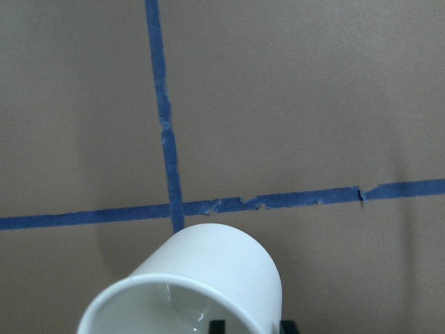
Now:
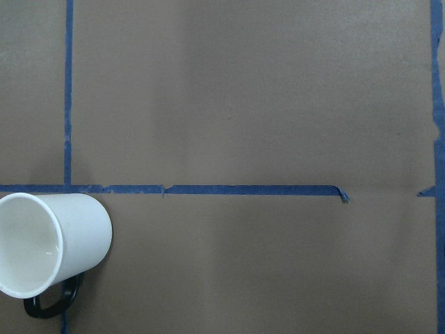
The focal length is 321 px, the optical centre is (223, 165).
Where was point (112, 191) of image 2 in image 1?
[263, 206]
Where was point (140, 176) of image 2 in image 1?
[314, 176]
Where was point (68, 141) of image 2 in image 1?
[168, 131]
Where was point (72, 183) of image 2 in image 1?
[185, 199]
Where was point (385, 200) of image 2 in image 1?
out of view
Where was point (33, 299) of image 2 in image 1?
out of view
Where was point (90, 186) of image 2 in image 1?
[219, 201]
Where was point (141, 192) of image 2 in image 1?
[319, 202]
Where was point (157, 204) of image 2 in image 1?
[352, 219]
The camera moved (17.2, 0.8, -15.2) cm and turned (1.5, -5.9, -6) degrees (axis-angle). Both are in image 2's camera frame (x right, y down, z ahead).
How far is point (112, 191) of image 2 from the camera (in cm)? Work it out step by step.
Match in image 1: (263, 206)
Lens distortion: small
With the camera's turn undone = (263, 206) rotated by (-1.5, 5.9, 6) degrees = (292, 221)
Shift in x = 292 - 112 = 180 px
Pixels from centre = 292 - 223 = 69 px
Depth = (focal length * move right - pixels from centre * move ahead) / shift = (321 * 17.2 - 69 * (-15.2)) / 180 = (5521.2 - (-1048.8)) / 180 = 6570 / 180 = 36.5 cm
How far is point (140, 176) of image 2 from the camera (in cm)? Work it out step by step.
Match in image 1: (314, 176)
Lens distortion: small
With the camera's turn undone = (314, 176) rotated by (-1.5, 5.9, 6) degrees = (349, 197)
Shift in x = 349 - 140 = 209 px
Pixels from centre = 349 - 223 = 126 px
Depth = (focal length * move right - pixels from centre * move ahead) / shift = (321 * 17.2 - 126 * (-15.2)) / 209 = (5521.2 - (-1915.2)) / 209 = 7436.4 / 209 = 35.6 cm
